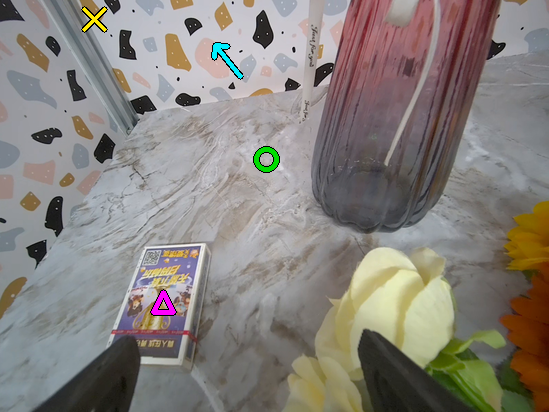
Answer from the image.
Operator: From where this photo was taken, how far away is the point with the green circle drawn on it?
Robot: It's roughly 297 mm from the lens.
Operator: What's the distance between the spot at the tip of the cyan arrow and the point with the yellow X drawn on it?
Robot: roughly 180 mm
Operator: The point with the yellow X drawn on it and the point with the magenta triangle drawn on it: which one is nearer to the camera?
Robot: The point with the magenta triangle drawn on it is closer to the camera.
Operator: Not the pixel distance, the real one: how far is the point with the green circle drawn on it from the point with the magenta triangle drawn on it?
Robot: They're about 196 mm apart.
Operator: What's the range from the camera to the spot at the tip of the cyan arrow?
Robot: Roughly 370 mm.
